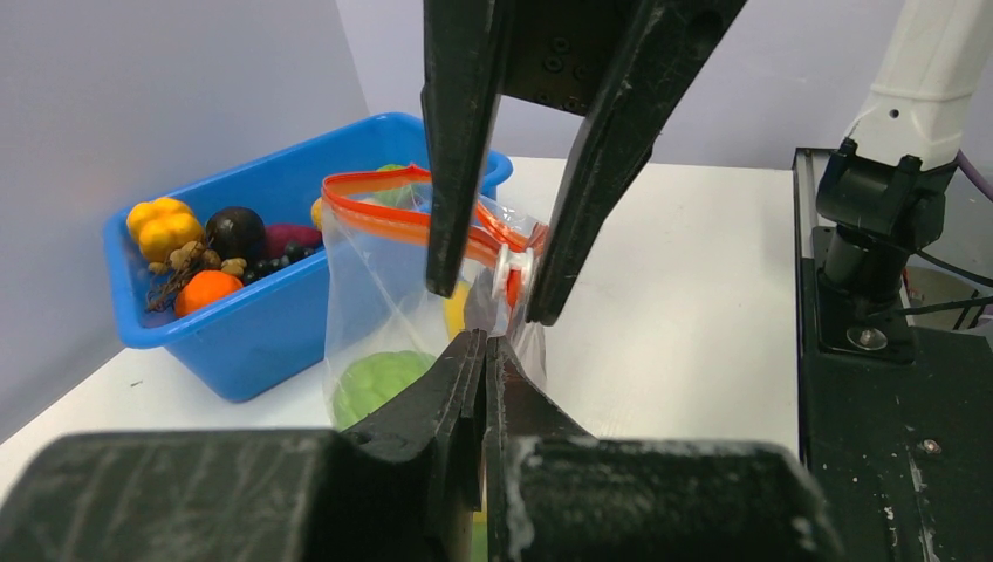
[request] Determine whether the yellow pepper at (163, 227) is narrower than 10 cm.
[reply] Yes
